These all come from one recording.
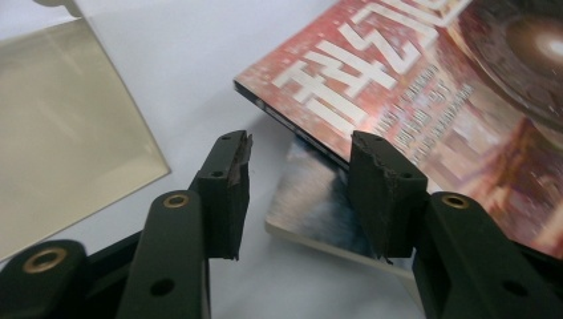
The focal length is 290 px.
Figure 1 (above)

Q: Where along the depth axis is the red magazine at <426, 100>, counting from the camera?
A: 132 millimeters
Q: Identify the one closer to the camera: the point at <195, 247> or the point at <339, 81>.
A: the point at <195, 247>
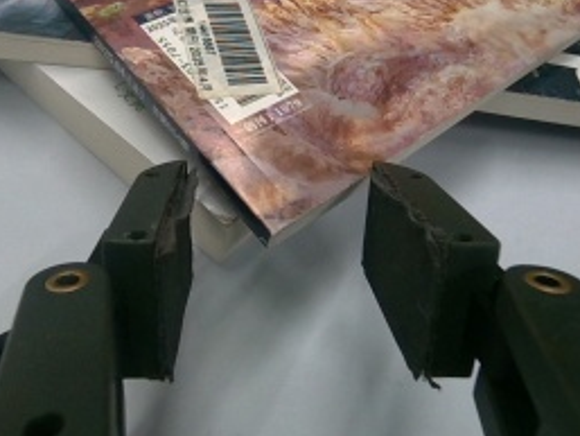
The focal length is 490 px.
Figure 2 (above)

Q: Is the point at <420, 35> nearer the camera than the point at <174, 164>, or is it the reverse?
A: the point at <174, 164>
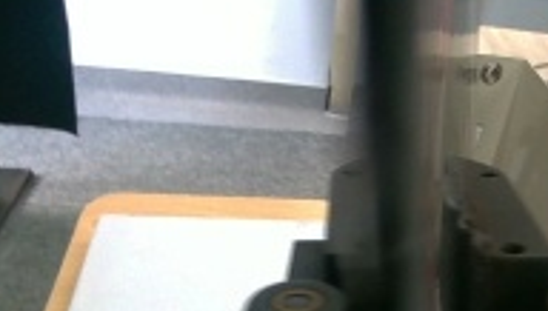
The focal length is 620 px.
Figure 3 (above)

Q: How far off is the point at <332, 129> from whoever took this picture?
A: 1760 millimeters
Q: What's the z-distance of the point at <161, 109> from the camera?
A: 1772 millimeters
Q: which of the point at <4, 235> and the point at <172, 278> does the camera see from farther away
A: the point at <4, 235>
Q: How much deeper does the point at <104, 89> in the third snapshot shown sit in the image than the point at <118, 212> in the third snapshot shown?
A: 1402 millimeters
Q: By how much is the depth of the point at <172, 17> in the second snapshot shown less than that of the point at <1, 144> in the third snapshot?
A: 1491 millimeters
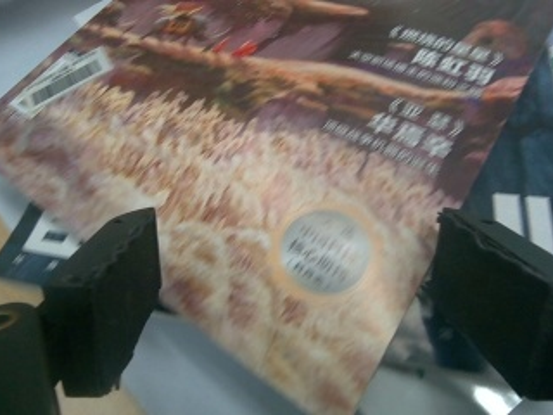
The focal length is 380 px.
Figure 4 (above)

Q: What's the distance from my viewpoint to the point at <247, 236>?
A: 100 millimeters
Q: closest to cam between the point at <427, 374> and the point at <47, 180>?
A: the point at <427, 374>
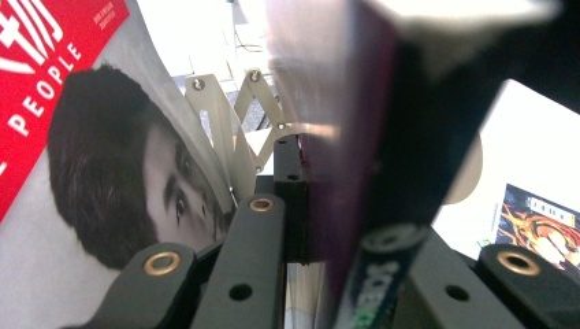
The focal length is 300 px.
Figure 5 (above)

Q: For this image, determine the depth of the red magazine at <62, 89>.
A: 112 millimeters
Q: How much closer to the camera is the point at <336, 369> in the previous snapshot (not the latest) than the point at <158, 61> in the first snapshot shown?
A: 92 millimeters
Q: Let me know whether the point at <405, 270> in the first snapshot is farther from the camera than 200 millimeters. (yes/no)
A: no
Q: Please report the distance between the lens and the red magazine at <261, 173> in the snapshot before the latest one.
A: 111 millimeters
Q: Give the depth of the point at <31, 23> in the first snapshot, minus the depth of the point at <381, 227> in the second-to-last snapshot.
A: 86 millimeters
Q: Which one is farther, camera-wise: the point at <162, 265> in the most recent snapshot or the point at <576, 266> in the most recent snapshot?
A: the point at <576, 266> in the most recent snapshot
